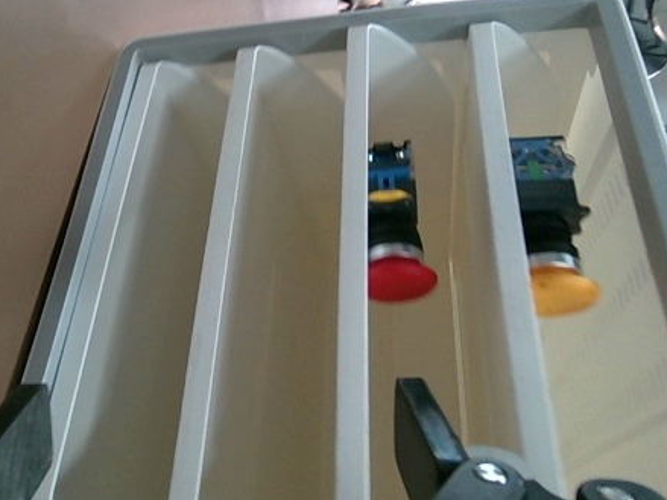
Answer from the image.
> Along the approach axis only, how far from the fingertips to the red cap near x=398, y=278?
That'd be 3.9 in.
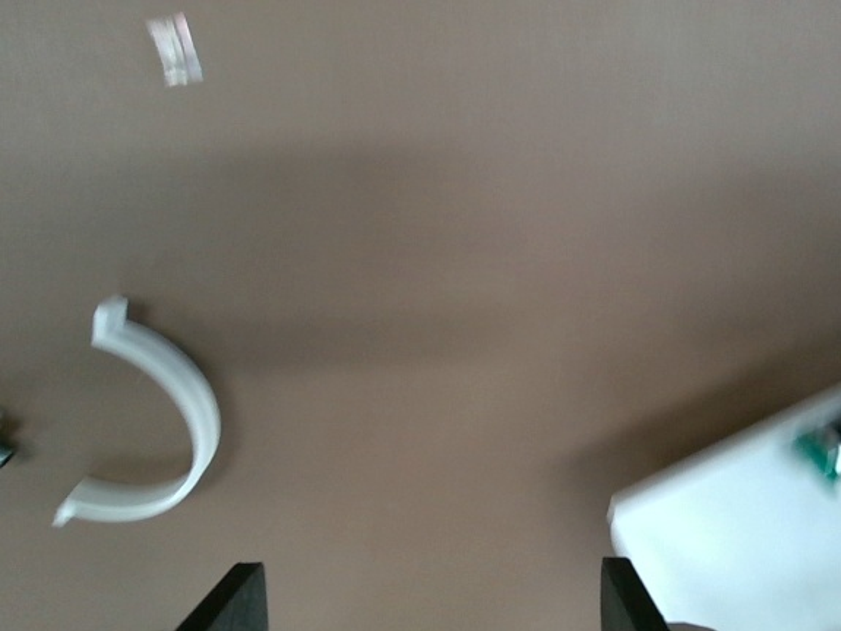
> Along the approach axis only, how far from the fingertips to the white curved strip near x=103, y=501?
That'd be 10.8 in.
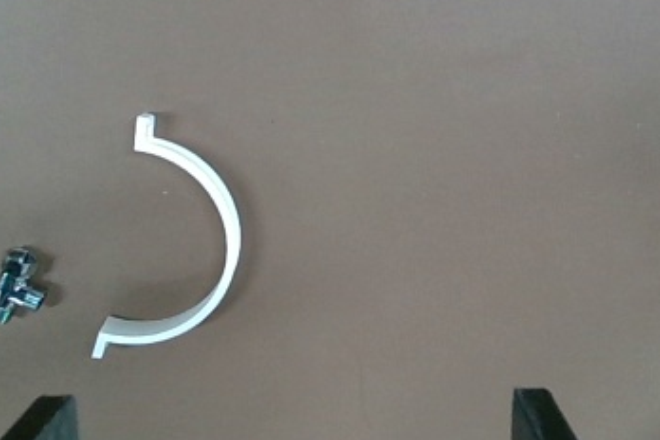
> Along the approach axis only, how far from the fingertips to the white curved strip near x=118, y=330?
That'd be 15.5 in.
